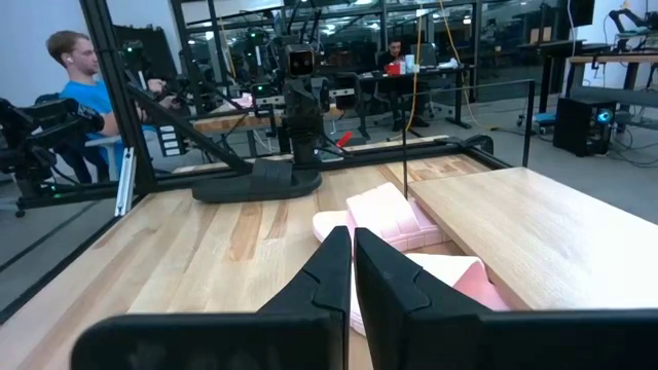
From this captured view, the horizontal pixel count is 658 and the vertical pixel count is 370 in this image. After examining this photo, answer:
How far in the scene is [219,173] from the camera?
2.554 feet

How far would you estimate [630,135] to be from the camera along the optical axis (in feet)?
9.706

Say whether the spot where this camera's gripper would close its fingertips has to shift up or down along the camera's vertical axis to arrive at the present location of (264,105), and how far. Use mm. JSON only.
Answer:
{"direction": "up", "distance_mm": 162}

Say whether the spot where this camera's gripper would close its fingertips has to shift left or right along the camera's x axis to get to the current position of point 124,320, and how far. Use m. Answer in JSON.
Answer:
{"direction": "left", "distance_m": 0.031}

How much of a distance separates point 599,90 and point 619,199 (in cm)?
142.6

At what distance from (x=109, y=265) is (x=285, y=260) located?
0.254m

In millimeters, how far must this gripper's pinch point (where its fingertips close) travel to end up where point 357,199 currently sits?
361

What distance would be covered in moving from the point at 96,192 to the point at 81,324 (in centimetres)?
42.1

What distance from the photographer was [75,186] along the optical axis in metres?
0.707

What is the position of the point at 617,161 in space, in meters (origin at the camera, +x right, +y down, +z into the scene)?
(2.348, -0.170, 2.686)

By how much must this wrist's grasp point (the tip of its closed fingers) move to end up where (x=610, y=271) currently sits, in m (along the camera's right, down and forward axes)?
(0.240, 0.060, 0.185)

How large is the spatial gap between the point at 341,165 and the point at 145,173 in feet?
1.403

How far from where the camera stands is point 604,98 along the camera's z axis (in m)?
2.873

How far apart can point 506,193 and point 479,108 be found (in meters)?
4.710

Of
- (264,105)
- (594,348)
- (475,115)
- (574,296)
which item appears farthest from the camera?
(475,115)

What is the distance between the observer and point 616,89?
2958 millimetres

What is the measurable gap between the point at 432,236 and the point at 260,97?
0.392m

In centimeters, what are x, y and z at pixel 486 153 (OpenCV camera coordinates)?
(34.1, -6.3, 71.5)

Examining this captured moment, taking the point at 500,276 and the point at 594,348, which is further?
the point at 500,276

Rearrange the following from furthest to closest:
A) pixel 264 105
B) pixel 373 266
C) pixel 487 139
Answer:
pixel 487 139 > pixel 264 105 > pixel 373 266

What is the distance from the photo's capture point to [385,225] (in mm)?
422

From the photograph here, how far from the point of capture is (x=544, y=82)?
373.6 cm

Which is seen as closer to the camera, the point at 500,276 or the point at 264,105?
the point at 500,276

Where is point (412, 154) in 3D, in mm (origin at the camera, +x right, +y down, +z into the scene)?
(196, -65, 769)

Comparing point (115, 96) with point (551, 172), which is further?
point (551, 172)

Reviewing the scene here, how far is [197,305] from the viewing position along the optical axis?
37.0 centimetres

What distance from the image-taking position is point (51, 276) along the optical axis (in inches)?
17.91
